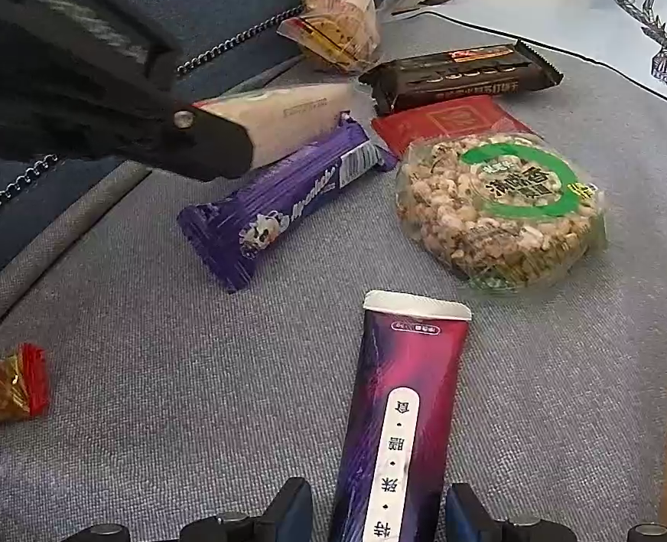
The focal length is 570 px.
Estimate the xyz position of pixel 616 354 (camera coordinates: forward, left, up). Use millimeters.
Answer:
(200, -109, -29)

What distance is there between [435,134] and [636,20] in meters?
0.339

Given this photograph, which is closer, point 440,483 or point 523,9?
point 440,483

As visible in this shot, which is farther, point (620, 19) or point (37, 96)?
point (620, 19)

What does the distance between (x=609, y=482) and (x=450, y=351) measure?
0.231 feet

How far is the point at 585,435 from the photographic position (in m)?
0.175

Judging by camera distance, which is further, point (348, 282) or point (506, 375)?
point (348, 282)

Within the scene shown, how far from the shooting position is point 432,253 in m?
0.234

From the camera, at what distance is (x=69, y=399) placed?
19.6 cm

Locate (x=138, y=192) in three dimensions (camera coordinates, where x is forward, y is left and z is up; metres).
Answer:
(0.292, 0.103, 0.044)

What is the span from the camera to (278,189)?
0.240m

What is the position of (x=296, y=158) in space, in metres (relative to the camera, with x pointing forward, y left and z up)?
(0.249, 0.017, 0.050)

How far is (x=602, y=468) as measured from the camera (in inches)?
6.54

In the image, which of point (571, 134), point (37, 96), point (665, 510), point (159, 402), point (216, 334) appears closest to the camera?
point (37, 96)

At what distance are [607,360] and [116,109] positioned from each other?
0.606ft

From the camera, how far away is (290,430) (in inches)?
7.20

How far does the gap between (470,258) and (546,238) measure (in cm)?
3.1

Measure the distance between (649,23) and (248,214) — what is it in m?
0.461

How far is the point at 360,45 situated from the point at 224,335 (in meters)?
0.235

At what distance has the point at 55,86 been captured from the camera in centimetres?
9.3

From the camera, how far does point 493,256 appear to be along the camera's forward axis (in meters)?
0.216

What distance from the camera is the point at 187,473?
0.566 feet

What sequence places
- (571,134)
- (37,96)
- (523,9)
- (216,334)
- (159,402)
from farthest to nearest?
1. (523,9)
2. (571,134)
3. (216,334)
4. (159,402)
5. (37,96)
